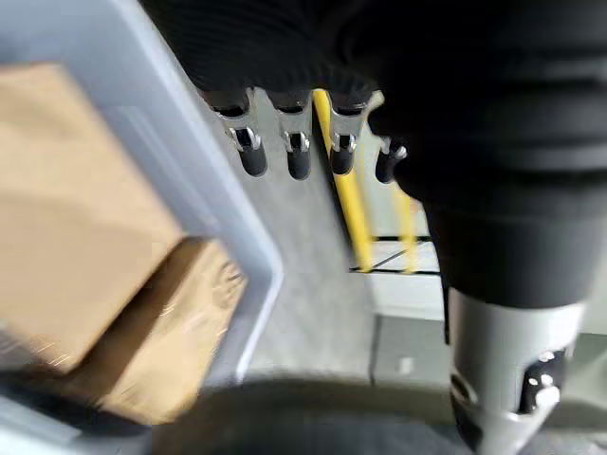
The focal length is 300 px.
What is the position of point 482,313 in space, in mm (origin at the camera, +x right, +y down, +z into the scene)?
(38, 15, 66)

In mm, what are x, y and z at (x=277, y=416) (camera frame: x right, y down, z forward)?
(-11, 56, 97)

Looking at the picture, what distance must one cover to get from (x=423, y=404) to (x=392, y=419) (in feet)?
0.04

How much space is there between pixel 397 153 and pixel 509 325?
0.12 m

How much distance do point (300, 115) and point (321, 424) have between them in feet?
0.46

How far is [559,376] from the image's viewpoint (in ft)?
0.22

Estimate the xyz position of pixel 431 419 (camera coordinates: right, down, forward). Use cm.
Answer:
(3.7, 5.4, 9.1)

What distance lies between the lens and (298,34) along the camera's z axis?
64mm

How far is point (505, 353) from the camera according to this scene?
0.07m

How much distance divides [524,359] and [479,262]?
0.03 meters

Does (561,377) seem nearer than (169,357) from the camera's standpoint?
Yes

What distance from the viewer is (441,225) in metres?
0.07

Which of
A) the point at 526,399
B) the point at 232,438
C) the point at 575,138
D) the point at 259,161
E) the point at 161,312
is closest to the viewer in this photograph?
the point at 575,138

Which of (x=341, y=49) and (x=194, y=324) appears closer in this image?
(x=341, y=49)

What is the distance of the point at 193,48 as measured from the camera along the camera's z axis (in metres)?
0.08

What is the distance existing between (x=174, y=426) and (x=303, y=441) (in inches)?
1.98

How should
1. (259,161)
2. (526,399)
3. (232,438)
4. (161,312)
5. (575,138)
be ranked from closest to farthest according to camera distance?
(575,138)
(526,399)
(232,438)
(259,161)
(161,312)

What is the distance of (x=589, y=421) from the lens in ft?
0.33

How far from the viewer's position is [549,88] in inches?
1.76

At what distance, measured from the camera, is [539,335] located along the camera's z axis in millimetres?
62

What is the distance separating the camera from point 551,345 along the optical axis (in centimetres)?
6.3

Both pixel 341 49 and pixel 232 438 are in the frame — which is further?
pixel 232 438

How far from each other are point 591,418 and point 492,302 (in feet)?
0.27
